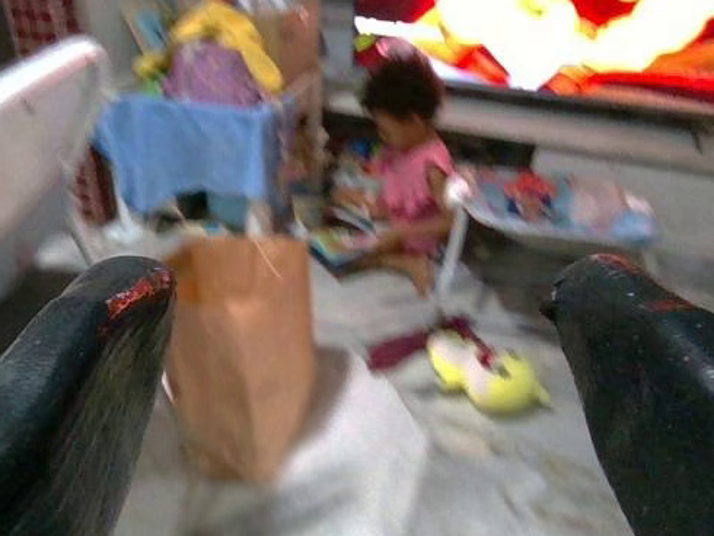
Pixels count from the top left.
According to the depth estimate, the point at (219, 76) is 54.0 inches from the camera.
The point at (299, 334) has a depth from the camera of 39.8 inches.
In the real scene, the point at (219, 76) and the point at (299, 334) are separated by 27.9 inches, point to point.
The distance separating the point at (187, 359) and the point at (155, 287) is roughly 33.8 inches.
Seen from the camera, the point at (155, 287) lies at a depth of 3.4 inches.
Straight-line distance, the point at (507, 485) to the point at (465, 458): 3.2 inches.
